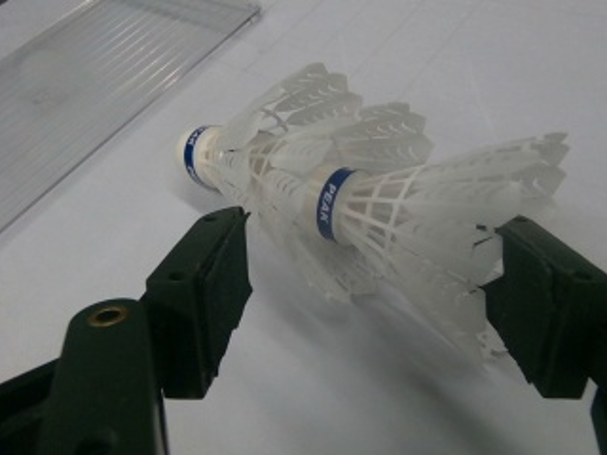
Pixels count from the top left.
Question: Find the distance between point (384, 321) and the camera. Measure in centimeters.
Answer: 13

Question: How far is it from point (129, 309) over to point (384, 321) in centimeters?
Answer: 9

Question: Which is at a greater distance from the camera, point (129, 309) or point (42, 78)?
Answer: point (42, 78)

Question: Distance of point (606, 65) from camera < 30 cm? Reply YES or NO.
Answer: YES.

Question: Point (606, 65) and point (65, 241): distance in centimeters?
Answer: 25

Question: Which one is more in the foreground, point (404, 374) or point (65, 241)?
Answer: point (404, 374)

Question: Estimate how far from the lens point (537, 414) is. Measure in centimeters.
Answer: 11

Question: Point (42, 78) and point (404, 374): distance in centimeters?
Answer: 29

